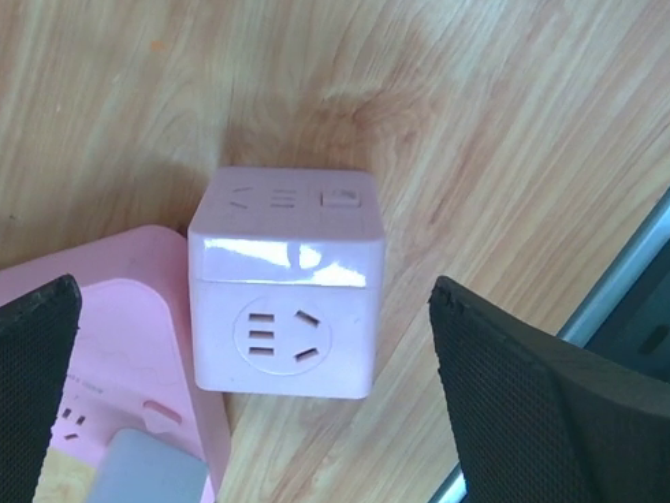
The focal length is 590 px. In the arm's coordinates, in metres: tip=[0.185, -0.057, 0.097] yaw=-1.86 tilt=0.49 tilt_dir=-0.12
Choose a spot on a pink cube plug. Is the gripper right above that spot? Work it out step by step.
Pink cube plug: pixel (283, 284)
Where the gripper would land: (265, 247)
Error right in the picture ≈ 0.006 m
Error up in the picture ≈ -0.012 m
Picture right, in the arm's axes = (cos(yaw), sin(yaw)) = (cos(-1.86), sin(-1.86)) = (-0.285, -0.958)
Picture up, in the arm's axes = (-sin(yaw), cos(yaw)) = (0.958, -0.285)
Move = error right * picture right + error up * picture up = 0.006 * (-0.285, -0.958) + (-0.012) * (0.958, -0.285) = (-0.013, -0.002) m
New position = tip + move = (0.185, -0.057) + (-0.013, -0.002) = (0.172, -0.059) m
Distance to move = sqrt((-0.013)^2 + (-0.002)^2) = 0.013 m
Lined up (within 0.02 m)? 0.013 < 0.02, so yes
